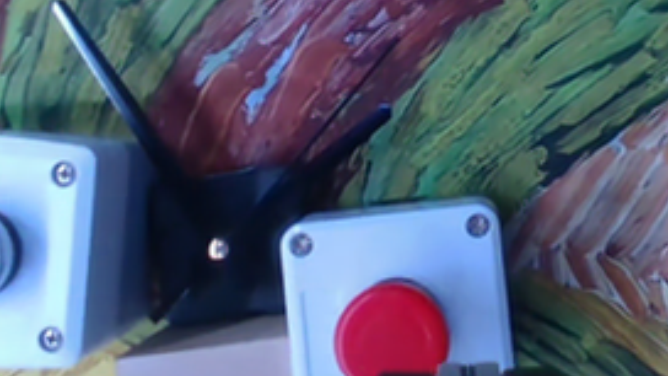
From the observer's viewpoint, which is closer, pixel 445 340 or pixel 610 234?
pixel 445 340

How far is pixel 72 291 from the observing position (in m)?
0.373

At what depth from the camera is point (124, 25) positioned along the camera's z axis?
0.438 m

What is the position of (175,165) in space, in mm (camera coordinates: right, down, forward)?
(-59, -9, 433)

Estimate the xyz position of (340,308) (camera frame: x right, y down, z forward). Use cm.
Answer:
(0.2, 3.8, 36.5)

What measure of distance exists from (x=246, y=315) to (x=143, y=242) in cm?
4.7

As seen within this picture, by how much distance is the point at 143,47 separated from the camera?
0.438 metres

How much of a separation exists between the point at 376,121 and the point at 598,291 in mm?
106

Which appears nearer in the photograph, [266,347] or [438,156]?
[266,347]

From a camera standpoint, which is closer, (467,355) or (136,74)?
(467,355)

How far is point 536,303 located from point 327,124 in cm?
10.5

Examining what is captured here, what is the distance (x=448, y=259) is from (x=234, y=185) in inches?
3.97

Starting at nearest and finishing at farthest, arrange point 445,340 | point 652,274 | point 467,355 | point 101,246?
point 445,340, point 467,355, point 101,246, point 652,274

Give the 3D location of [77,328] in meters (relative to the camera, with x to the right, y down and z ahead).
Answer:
(-0.080, 0.043, 0.373)

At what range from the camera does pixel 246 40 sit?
432 mm

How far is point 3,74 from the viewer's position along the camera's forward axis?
1.460 feet

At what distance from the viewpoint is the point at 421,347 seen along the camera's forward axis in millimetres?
336

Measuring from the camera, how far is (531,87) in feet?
1.367

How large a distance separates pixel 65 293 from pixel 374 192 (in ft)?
0.387

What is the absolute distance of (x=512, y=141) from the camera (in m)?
0.419

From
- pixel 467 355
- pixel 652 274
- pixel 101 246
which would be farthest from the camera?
pixel 652 274

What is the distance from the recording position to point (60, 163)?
0.370 meters

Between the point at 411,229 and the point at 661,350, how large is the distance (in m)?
0.122
